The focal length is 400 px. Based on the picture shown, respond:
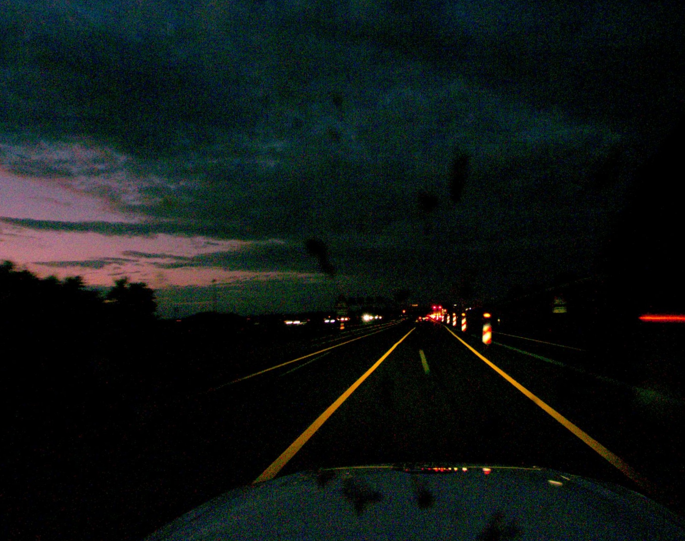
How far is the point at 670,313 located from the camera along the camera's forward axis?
648 inches

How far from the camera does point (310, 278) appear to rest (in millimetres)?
28126

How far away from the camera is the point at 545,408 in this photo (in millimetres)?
5643

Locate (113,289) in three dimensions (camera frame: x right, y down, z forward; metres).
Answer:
(-31.98, 3.03, 64.31)

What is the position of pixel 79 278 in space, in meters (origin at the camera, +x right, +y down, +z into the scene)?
(-35.89, 1.54, 63.99)

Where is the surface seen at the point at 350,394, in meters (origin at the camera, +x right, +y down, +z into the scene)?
(0.16, 2.31, 7.44)

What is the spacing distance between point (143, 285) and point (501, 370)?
62.9 m

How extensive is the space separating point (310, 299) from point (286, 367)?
1639 cm

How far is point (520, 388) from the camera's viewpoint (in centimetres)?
711

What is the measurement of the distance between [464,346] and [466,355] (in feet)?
13.5

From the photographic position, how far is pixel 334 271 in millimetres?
28430

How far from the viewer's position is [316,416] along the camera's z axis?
5963 mm

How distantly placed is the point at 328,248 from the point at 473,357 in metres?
17.1

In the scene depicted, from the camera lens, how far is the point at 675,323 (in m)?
15.5

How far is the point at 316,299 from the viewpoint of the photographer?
1109 inches

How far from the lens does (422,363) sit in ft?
38.2
